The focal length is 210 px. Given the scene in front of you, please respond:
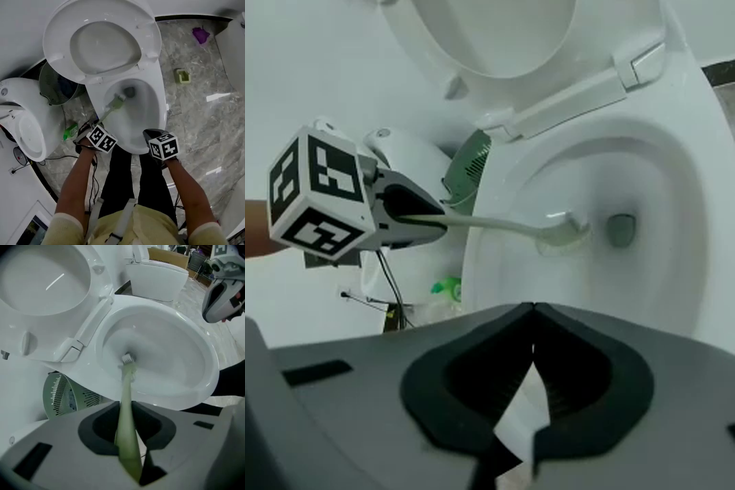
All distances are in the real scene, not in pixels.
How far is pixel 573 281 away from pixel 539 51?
387 millimetres

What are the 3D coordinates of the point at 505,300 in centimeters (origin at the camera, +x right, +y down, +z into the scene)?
(2.3, 8.7, 32.7)

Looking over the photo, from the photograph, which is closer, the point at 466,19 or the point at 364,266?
the point at 466,19

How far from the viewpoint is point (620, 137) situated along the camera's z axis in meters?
0.22

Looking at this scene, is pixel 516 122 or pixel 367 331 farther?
pixel 367 331

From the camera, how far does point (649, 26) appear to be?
0.335 feet

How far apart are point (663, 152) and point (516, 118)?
0.732ft

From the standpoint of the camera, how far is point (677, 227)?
0.22 meters

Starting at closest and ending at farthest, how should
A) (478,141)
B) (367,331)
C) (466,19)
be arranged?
(466,19), (478,141), (367,331)

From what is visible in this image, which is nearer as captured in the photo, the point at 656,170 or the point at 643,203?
the point at 656,170

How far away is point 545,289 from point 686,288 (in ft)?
0.81

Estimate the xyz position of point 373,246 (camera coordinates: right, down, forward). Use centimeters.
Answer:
(-11.3, 0.5, 19.8)

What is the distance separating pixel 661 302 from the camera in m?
0.22

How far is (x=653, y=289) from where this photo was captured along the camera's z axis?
24.8cm

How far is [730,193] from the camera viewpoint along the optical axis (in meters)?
0.09

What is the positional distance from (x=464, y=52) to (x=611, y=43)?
213 millimetres

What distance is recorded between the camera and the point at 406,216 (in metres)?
0.27

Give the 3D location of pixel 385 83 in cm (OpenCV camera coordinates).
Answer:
(-49.2, -66.0, 70.9)

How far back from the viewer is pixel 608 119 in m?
0.21

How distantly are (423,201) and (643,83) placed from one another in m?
0.33

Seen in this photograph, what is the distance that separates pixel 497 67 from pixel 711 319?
0.39 m

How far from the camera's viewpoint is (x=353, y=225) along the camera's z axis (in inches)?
6.11

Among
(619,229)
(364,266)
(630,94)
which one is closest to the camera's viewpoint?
(630,94)
